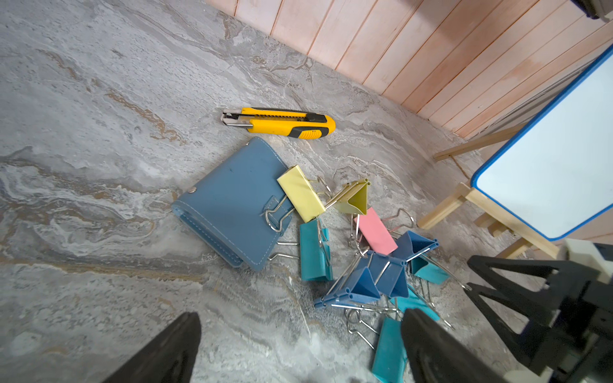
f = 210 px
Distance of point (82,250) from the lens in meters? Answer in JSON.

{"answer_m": 0.135}

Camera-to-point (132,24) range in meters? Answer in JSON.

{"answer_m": 0.225}

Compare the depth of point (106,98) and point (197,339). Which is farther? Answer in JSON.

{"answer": "point (106,98)"}

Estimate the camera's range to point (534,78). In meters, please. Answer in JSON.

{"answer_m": 0.529}

